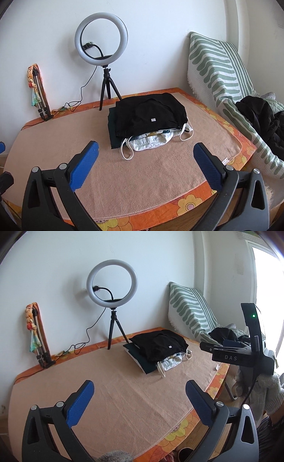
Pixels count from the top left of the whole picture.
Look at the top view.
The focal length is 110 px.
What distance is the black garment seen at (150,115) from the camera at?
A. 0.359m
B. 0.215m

A. 0.359m

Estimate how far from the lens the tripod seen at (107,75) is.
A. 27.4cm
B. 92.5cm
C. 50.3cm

C. 50.3cm

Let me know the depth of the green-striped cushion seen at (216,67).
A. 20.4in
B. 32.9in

A. 20.4in

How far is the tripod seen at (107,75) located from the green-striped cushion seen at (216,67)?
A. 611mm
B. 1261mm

A. 611mm

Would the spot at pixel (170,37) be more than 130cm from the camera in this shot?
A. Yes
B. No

B. No

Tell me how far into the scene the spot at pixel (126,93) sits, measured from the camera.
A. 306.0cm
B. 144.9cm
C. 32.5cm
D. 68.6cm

D. 68.6cm

